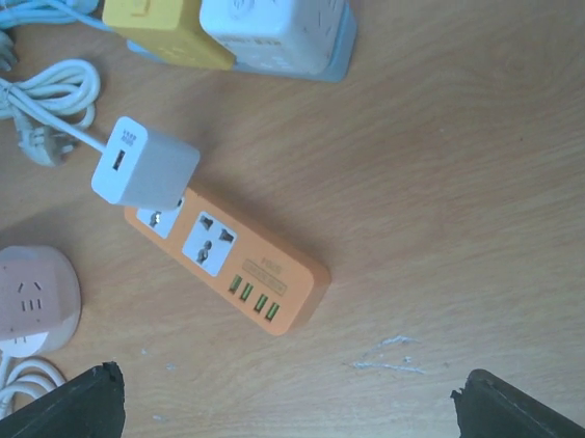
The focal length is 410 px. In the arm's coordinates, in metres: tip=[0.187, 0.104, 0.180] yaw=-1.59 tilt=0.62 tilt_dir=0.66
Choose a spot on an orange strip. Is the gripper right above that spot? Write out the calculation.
Orange strip: pixel (277, 278)
Going straight down, the gripper lands at: (406, 305)
Gap right in the picture ≈ -0.073 m
Gap up in the picture ≈ 0.017 m
Picture right, in the arm's axes = (cos(yaw), sin(yaw)) = (cos(-1.59), sin(-1.59)) = (-0.019, -1.000)
Picture up, in the arm's axes = (-sin(yaw), cos(yaw)) = (1.000, -0.019)
Move = gap right × picture right + gap up × picture up = -0.073 × (-0.019, -1.000) + 0.017 × (1.000, -0.019) = (0.018, 0.073) m
New position = tip + move = (0.187, 0.104) + (0.018, 0.073) = (0.205, 0.177) m
Distance to move = √(0.018² + 0.073²) = 0.075 m
Lined up (within 0.02 m)? 0.075 ≥ 0.02, so no
